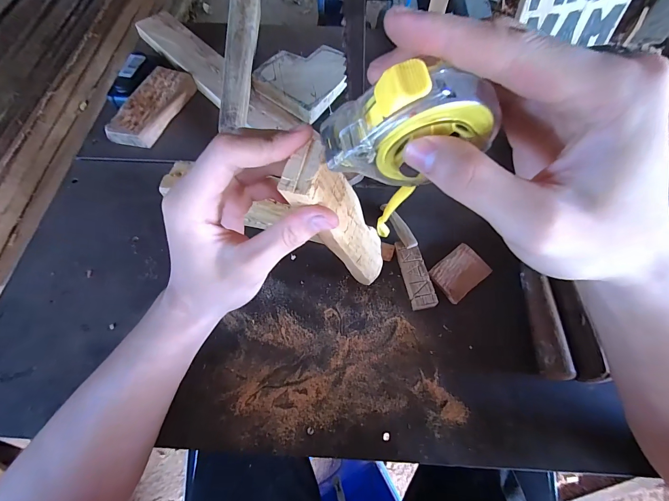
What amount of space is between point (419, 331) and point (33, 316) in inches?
15.76

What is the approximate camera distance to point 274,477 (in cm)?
39.9

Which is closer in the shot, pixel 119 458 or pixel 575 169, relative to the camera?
pixel 575 169

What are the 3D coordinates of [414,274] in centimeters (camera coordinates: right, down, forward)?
(8.5, 2.6, 32.6)

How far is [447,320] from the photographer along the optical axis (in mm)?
321

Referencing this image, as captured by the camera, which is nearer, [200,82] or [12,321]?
[12,321]

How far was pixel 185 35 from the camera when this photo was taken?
1.588 feet

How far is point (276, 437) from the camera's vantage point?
27.6 cm

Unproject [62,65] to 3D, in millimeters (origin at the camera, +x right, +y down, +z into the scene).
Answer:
(-954, -650, 1080)

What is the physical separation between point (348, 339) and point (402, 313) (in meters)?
0.064

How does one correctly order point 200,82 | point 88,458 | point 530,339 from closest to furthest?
point 88,458, point 530,339, point 200,82

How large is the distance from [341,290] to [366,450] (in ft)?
0.491

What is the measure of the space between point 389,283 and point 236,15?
454 millimetres

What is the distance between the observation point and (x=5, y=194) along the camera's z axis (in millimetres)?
903

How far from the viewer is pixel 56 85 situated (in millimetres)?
1055

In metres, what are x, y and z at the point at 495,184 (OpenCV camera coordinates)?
(0.062, -0.026, 0.119)

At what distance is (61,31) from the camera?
1095 millimetres

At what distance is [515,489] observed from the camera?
1.263 ft

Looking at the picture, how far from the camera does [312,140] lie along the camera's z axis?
16.2 cm

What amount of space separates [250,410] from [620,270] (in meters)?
0.289

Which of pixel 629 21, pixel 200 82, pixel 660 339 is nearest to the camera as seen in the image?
pixel 660 339

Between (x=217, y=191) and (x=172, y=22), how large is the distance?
0.512 metres

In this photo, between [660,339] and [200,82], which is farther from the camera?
[200,82]
